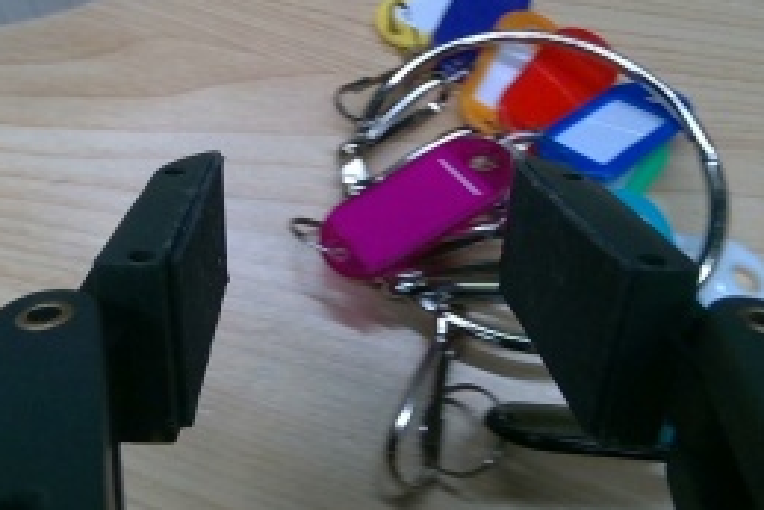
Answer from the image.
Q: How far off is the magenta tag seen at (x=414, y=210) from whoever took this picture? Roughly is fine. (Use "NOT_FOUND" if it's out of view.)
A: 14 centimeters
